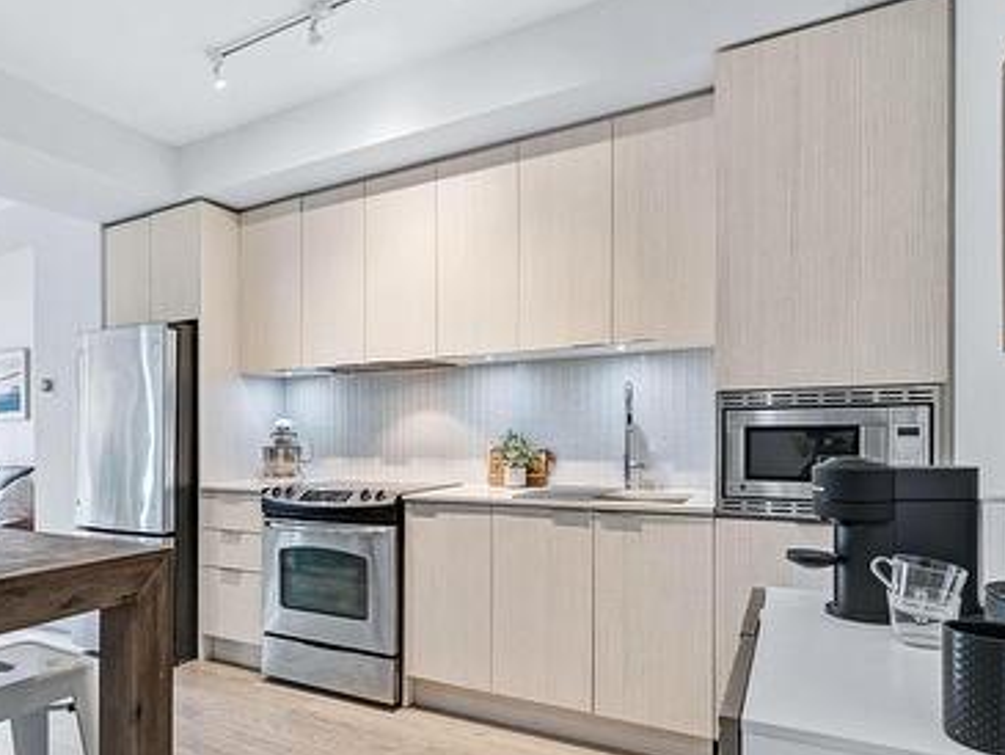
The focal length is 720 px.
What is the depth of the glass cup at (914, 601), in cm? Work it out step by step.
Opposite edges: (871, 572), (969, 573)
Actual size ~ 16.6 cm
Size in pixels = sqrt((969 - 871)**2 + (573 - 572)**2) = 98 px
Depth = focal length * actual size / size in pixels = 720 * 16.6 / 98 = 122.0 cm
